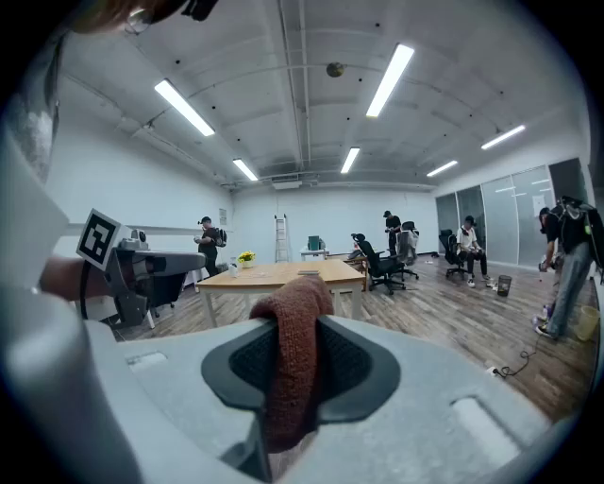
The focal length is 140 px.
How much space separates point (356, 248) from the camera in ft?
9.202

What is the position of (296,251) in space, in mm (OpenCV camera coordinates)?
(-255, 287, 4896)

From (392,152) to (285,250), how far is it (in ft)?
16.268

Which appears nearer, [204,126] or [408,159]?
[204,126]

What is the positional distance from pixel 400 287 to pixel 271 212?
173.83 inches

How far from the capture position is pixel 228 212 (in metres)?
4.787

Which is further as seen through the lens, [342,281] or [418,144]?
[418,144]

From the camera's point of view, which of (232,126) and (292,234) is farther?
(292,234)

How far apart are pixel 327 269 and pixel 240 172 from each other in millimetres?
4458

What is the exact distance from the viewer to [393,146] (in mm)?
3455

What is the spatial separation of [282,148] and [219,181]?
92.25 inches

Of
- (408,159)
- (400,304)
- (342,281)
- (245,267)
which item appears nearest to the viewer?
(342,281)

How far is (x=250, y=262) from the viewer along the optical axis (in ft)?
4.727

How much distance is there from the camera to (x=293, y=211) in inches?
192.94

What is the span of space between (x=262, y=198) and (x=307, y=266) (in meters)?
4.314

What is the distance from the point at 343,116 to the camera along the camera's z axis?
247.3 cm

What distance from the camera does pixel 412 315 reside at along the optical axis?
137.3cm

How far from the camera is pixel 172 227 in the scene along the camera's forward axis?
2488 millimetres

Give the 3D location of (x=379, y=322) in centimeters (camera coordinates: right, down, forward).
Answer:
(85.9, 89.9, 138.7)

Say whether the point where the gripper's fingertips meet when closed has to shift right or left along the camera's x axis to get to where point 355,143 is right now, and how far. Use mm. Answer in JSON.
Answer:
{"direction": "right", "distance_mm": 1469}

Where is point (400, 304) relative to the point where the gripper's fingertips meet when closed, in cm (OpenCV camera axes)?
(135.2, 80.1, 157.2)

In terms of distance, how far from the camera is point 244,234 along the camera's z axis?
5.000m

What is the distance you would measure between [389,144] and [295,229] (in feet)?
13.339

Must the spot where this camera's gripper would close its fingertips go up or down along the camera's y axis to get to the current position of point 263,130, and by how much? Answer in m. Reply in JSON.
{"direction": "up", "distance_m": 2.532}

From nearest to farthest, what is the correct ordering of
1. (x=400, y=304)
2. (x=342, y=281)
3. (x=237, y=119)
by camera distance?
(x=342, y=281)
(x=400, y=304)
(x=237, y=119)

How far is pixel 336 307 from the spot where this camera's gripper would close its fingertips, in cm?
170.1

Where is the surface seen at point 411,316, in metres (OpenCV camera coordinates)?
(1.290, 0.869, 1.358)
